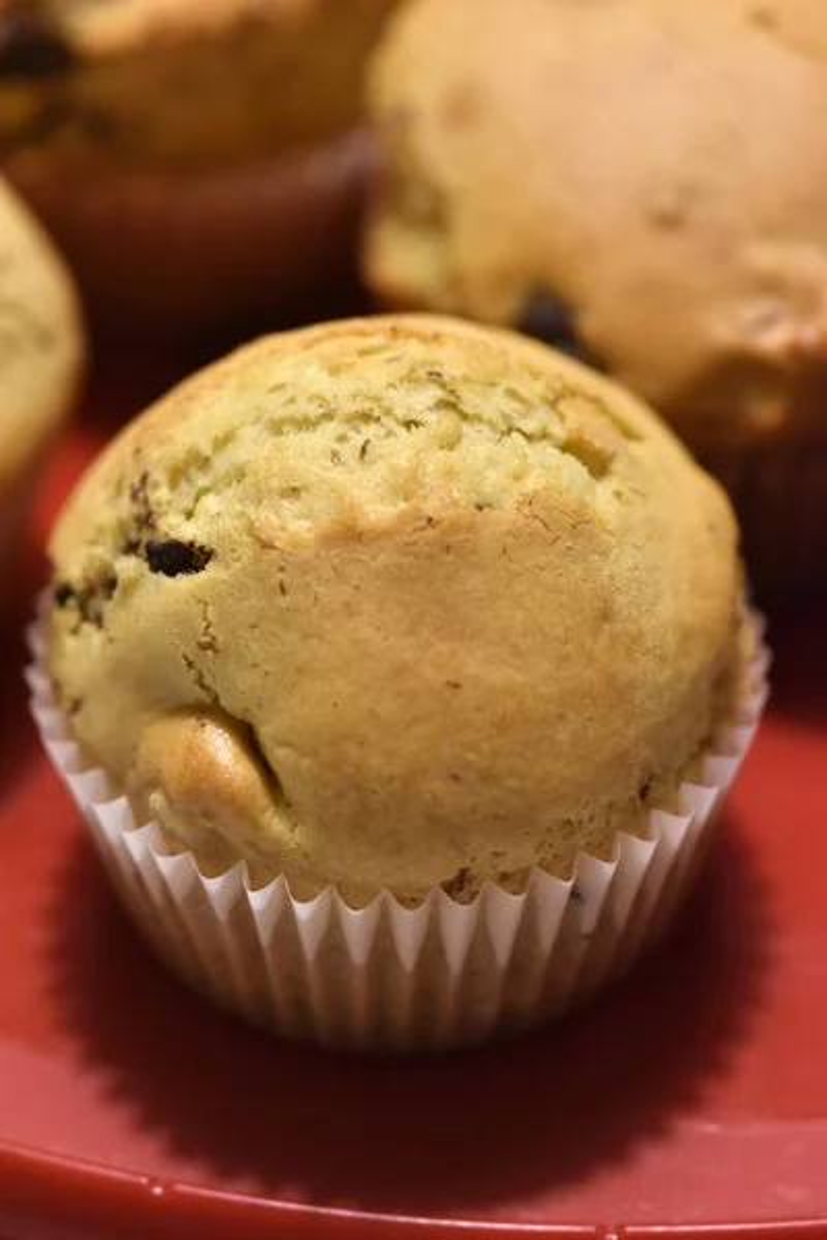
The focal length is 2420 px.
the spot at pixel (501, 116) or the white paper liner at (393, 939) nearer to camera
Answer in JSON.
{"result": "white paper liner at (393, 939)"}
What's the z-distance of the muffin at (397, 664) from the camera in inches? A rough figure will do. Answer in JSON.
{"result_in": 9}
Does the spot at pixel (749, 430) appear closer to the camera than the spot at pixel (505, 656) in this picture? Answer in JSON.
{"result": false}
